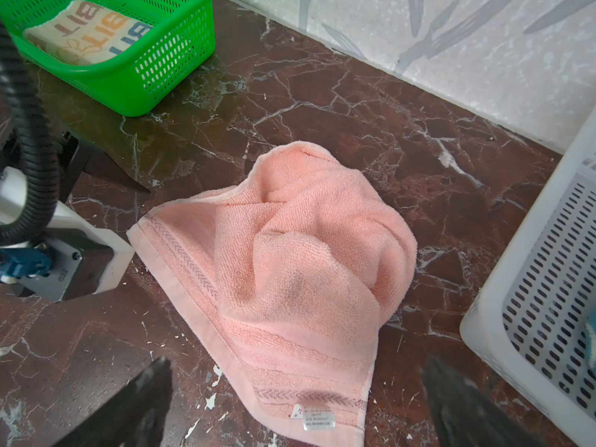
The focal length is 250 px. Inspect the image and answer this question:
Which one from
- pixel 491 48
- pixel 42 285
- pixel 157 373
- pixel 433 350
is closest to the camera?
pixel 157 373

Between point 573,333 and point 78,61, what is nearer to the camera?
point 573,333

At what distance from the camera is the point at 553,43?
316mm

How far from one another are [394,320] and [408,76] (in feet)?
1.265

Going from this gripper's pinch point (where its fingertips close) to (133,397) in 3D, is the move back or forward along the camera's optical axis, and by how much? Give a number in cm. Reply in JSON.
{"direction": "back", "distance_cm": 2.1}

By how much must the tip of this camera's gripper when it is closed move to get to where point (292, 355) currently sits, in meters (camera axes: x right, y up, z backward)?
(-0.002, -0.052, -0.115)

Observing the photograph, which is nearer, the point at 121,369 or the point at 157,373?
the point at 157,373

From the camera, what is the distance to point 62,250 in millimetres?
142

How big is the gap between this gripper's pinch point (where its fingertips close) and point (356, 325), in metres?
0.121

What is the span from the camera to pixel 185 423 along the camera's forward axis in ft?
0.746

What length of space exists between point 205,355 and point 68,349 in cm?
13.9

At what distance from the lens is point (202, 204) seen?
303 mm

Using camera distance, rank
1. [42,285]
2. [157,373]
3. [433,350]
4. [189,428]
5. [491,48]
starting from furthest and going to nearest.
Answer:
[491,48]
[433,350]
[189,428]
[42,285]
[157,373]

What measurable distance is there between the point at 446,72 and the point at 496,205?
0.715ft

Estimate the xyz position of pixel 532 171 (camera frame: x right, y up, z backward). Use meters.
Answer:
(0.314, 0.065, -0.342)

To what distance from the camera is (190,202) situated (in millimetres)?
306

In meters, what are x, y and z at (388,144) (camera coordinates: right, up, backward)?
(0.128, 0.104, -0.359)

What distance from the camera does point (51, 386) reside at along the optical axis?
0.237m

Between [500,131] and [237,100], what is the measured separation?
1.283 feet

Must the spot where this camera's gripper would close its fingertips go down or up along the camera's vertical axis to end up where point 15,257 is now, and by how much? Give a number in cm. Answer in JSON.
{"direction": "up", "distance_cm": 3.4}

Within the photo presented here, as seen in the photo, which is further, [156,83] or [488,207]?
[156,83]

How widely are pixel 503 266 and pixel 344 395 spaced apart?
166 millimetres

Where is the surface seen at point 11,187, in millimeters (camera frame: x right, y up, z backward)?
(-189, 23, -164)

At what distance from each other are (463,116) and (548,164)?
124 millimetres

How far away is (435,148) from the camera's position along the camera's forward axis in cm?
35.7

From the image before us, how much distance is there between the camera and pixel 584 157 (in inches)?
8.66

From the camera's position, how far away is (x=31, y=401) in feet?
0.761
